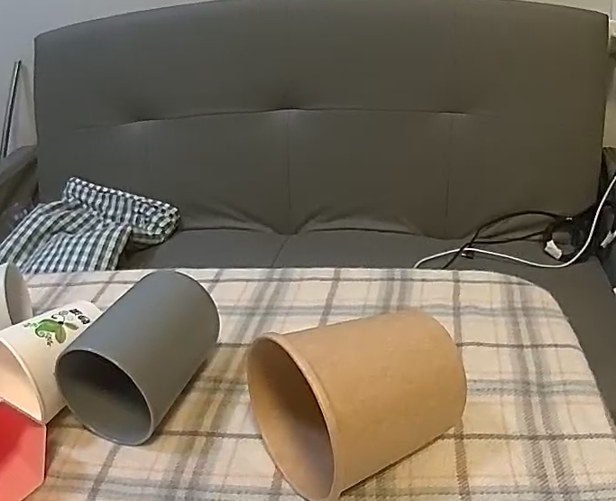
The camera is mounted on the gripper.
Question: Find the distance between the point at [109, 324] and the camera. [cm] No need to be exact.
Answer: 31 centimetres

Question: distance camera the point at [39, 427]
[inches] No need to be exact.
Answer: 11 inches

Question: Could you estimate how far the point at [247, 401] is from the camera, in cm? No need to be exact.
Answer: 34 centimetres

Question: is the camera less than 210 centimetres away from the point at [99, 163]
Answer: yes

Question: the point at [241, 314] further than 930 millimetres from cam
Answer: no

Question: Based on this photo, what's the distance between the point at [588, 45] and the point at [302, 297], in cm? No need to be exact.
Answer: 77 centimetres

